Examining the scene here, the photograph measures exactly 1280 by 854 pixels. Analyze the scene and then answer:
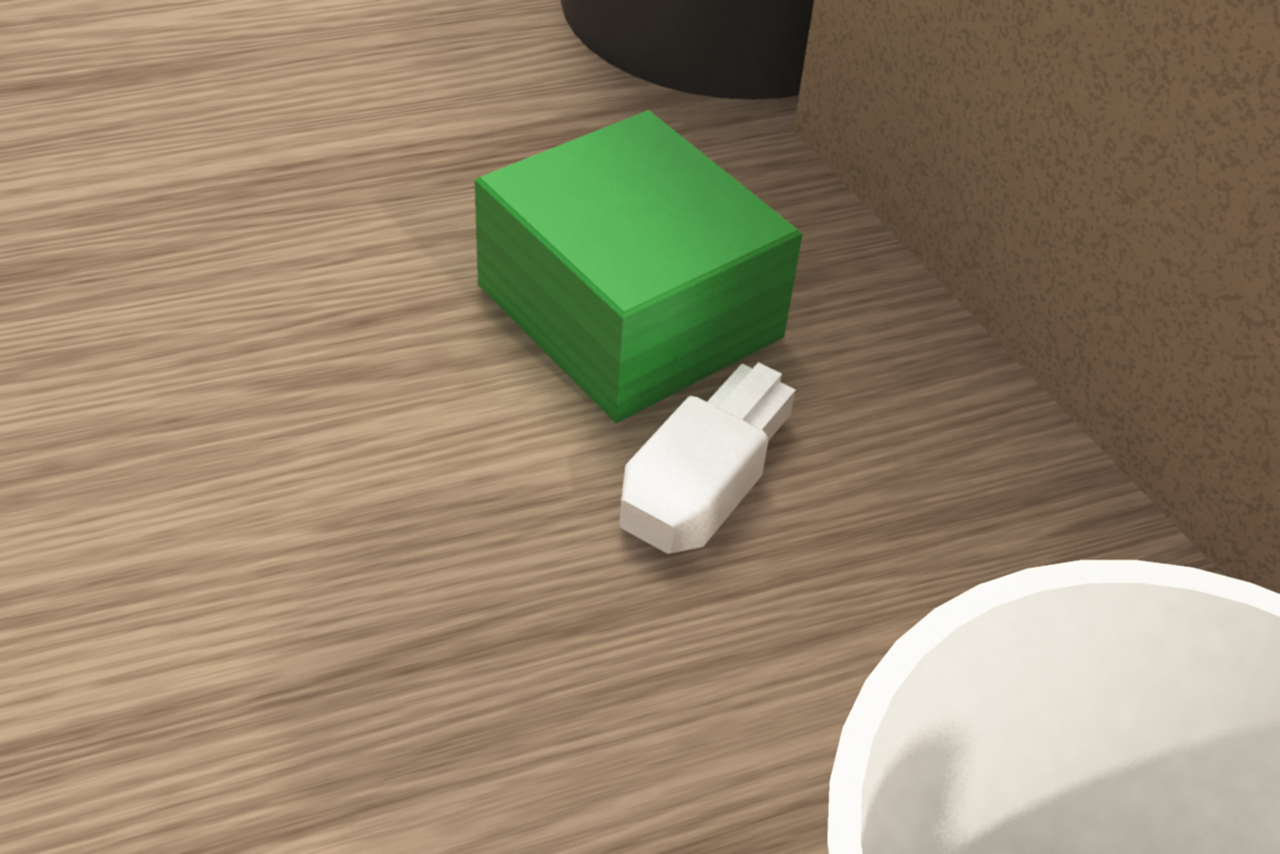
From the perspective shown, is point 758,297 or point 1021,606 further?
point 758,297

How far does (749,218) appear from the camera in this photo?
0.903 ft

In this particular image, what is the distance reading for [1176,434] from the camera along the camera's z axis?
25.9 cm

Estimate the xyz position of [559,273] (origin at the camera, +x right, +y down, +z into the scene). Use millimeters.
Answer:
(-15, -28, 267)

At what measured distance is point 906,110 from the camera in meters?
0.30

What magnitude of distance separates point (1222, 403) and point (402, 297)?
0.513 feet

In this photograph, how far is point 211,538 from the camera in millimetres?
252

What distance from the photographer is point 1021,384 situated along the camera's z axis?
289 millimetres

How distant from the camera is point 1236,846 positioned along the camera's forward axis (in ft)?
0.57

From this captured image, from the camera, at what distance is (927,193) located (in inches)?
11.95

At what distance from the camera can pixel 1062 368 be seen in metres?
0.28

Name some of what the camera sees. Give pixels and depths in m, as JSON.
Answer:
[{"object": "block", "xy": [634, 261], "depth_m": 0.265}]

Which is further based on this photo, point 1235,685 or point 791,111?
point 791,111

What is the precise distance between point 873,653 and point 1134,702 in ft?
0.25

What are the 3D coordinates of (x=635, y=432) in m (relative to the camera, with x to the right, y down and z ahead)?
(-0.001, 0.001, 0.274)

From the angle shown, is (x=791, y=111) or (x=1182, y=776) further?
(x=791, y=111)

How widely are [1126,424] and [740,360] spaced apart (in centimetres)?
7.4

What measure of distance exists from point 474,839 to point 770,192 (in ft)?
0.55
